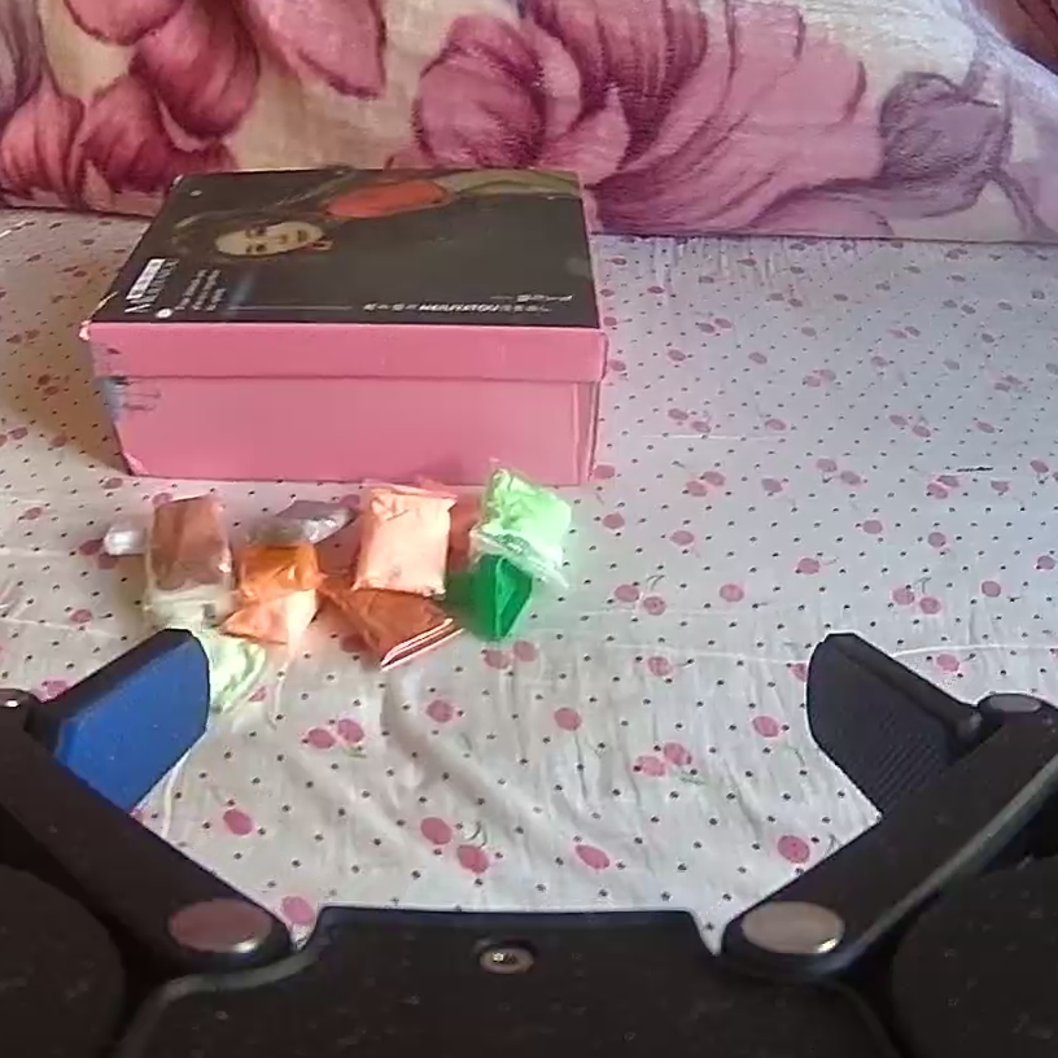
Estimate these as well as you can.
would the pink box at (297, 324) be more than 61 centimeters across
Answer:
nope
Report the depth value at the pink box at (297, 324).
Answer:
approximately 48.3 centimeters
